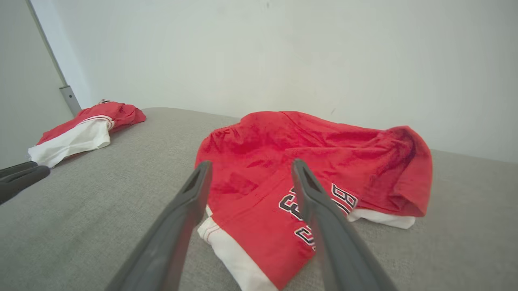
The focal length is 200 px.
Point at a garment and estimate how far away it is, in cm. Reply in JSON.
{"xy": [369, 164], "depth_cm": 19.3}
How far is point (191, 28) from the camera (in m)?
0.595
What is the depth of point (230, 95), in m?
0.645
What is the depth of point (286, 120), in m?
0.274
